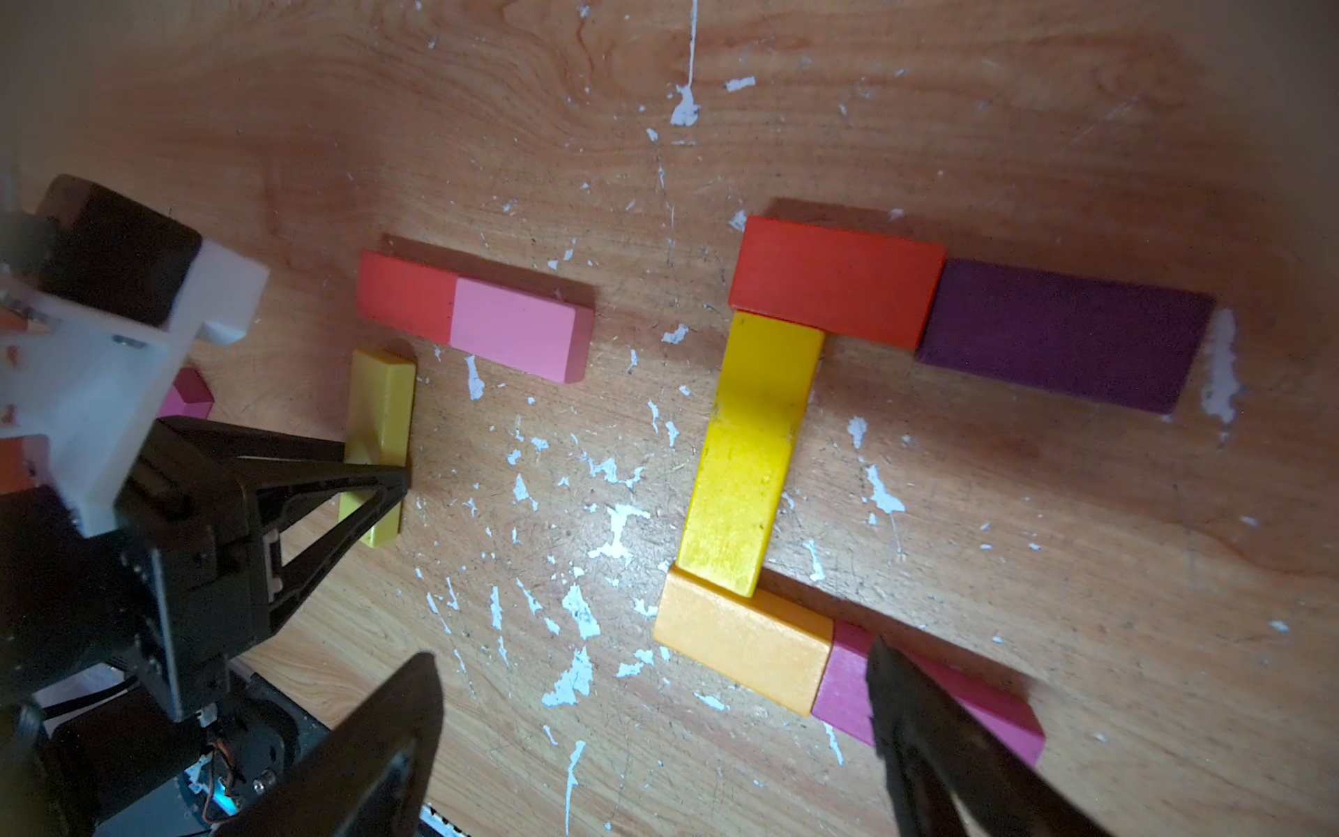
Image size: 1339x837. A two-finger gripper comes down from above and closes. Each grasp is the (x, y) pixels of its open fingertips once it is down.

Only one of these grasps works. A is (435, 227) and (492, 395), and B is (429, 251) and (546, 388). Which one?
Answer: A

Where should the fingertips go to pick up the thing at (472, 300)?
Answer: [[465, 372], [483, 251]]

